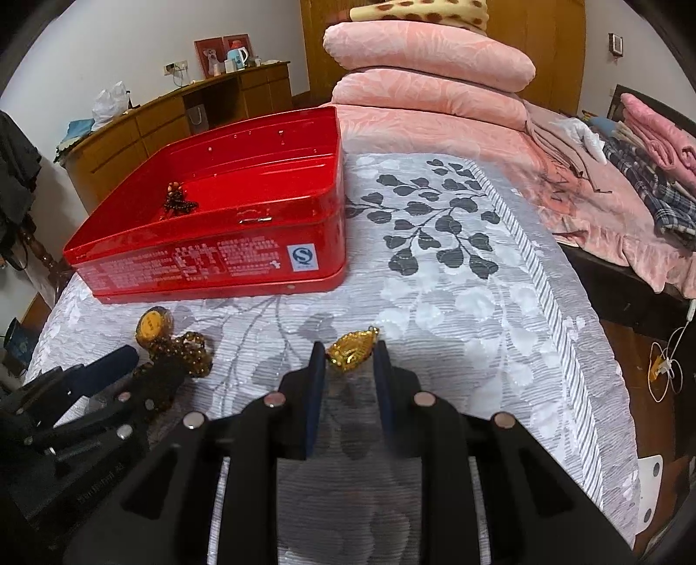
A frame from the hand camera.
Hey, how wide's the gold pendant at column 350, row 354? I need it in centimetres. 1.6 cm
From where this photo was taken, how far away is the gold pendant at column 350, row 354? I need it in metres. 0.124 m
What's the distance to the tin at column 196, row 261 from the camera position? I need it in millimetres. 143 mm
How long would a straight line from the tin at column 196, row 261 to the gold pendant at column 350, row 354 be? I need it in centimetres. 10.6 cm
